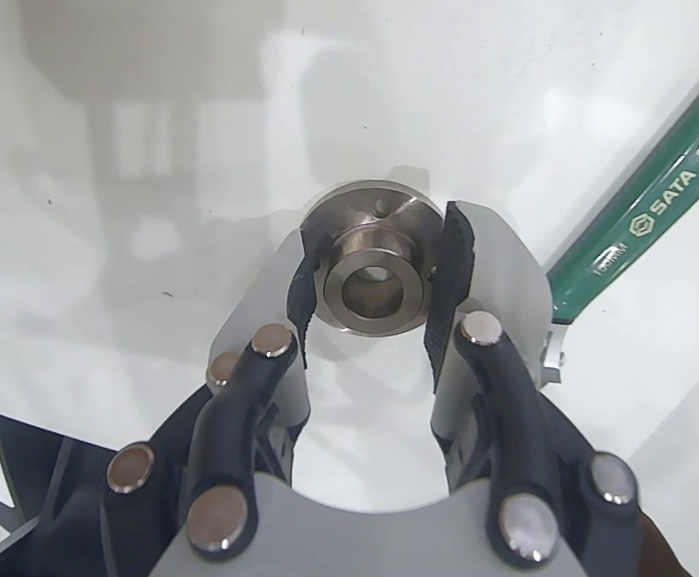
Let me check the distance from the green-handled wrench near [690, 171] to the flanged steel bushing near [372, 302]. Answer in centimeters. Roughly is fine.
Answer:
about 10 centimeters
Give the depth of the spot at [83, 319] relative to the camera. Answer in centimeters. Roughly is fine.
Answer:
about 17 centimeters
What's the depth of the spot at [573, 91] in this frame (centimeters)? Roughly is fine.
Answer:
about 11 centimeters
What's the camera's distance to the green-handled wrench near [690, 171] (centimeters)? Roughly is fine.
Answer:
about 11 centimeters
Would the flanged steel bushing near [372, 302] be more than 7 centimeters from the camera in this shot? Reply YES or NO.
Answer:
YES
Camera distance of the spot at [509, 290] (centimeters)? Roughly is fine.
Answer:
about 9 centimeters
